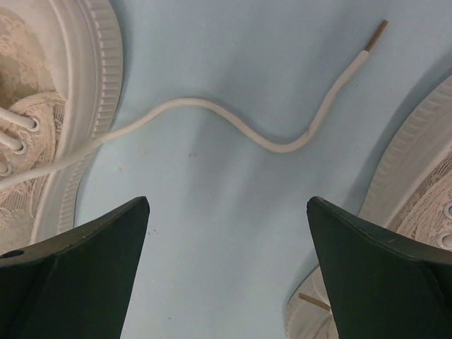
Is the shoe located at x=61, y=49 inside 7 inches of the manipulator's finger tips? Yes
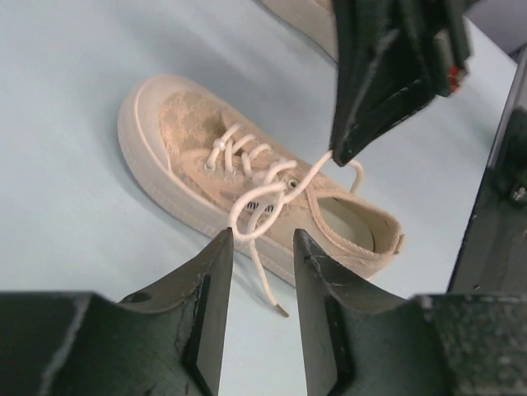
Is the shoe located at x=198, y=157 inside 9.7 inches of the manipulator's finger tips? Yes
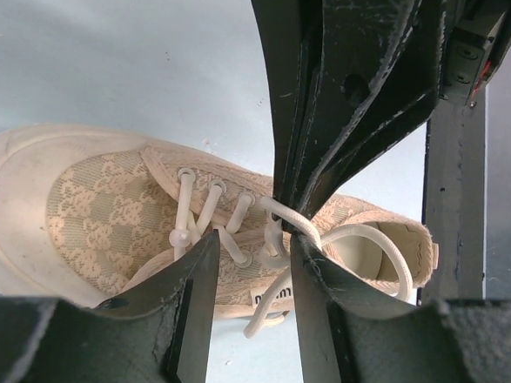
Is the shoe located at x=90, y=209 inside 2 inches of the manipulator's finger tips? No
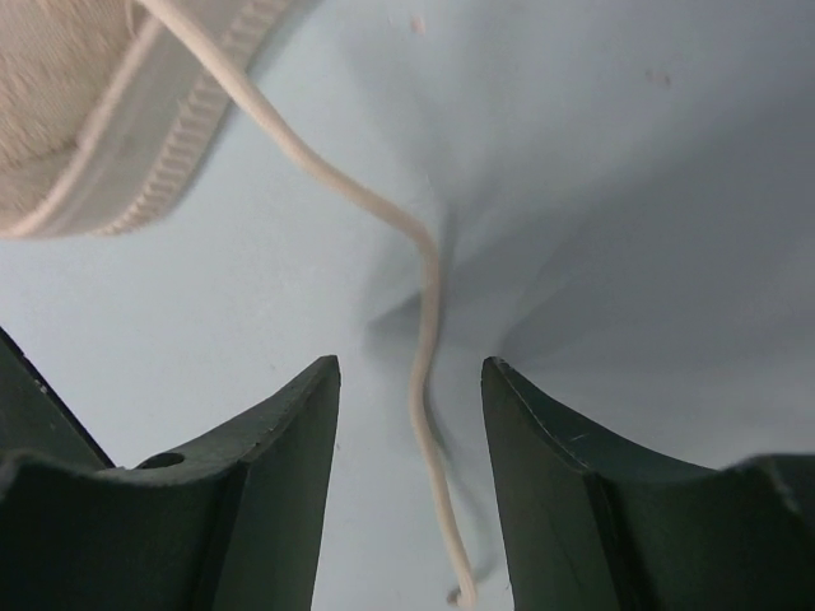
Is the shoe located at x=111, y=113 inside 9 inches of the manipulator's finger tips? Yes
